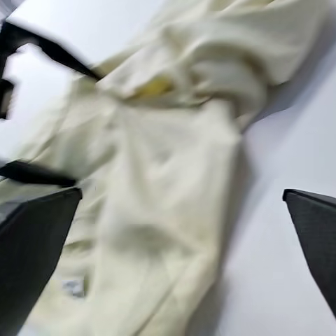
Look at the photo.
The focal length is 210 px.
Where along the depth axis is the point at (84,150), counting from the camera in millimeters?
211

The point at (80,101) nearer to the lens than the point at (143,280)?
No.

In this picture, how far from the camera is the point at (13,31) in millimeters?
185

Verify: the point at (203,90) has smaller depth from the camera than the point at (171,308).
No.

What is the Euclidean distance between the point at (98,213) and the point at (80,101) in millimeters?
132

